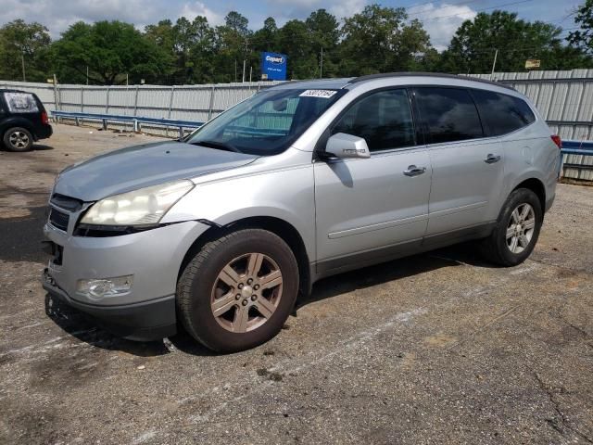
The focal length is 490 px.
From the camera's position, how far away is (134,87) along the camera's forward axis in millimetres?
25531

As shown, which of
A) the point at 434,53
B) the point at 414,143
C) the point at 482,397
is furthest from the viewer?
the point at 434,53

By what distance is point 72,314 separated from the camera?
3.55 m

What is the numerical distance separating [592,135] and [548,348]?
10.3m

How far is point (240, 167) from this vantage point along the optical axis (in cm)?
300

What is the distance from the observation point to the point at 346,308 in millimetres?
3775

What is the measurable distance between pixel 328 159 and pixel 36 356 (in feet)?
7.29

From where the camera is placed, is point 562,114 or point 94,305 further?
point 562,114

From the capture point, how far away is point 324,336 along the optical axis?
10.9ft

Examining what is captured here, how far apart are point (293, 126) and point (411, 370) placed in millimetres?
1792

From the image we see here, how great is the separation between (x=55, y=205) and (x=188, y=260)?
0.96 meters

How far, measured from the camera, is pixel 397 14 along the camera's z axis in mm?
75688

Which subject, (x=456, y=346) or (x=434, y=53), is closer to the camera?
(x=456, y=346)

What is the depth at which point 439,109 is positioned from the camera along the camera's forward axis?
4.05 meters

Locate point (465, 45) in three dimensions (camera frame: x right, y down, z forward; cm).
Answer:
(2737, -2857, 7869)

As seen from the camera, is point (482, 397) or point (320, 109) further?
point (320, 109)

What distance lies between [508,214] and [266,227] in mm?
2603

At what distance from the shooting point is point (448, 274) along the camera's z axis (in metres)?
4.59

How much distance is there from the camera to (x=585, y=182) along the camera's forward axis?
10922 millimetres

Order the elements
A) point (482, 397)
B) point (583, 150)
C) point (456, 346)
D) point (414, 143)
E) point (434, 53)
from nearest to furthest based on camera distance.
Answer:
point (482, 397) → point (456, 346) → point (414, 143) → point (583, 150) → point (434, 53)

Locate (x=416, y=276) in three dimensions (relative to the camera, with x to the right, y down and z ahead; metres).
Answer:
(1.12, 0.50, 4.52)

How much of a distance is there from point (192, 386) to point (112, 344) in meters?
0.77

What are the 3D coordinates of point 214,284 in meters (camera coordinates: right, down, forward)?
(-0.48, 0.36, 2.82)
